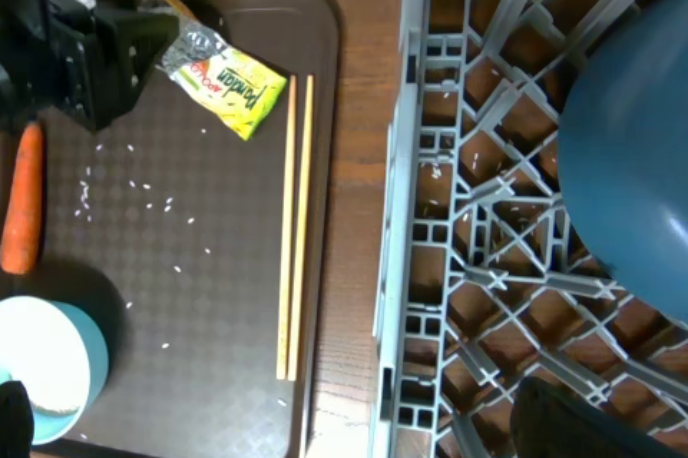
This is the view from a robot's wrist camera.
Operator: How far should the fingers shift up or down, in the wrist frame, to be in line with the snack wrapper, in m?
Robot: Up by 0.041 meters
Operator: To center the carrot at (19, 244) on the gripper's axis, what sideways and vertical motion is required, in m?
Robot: Left by 0.224 meters and down by 0.093 meters
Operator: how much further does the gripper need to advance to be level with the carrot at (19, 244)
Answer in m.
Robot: Around 0.294 meters
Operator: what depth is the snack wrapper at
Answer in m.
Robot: Around 0.370 meters
